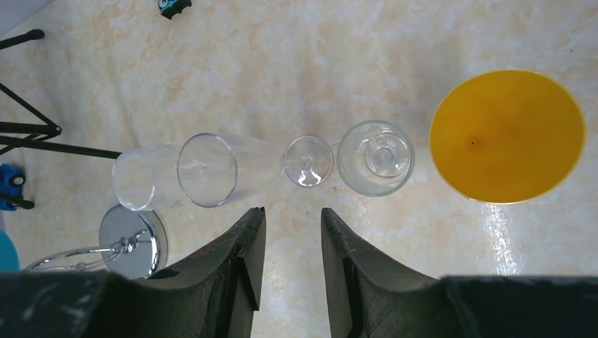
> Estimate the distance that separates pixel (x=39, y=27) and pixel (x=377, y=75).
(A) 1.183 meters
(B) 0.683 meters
(B)
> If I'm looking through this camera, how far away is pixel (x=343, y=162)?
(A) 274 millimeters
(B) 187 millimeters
(A)
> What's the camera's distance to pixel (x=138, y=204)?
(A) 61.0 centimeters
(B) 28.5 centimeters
(B)
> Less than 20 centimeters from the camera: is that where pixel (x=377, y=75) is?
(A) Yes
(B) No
(B)
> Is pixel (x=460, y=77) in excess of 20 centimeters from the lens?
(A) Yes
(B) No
(A)
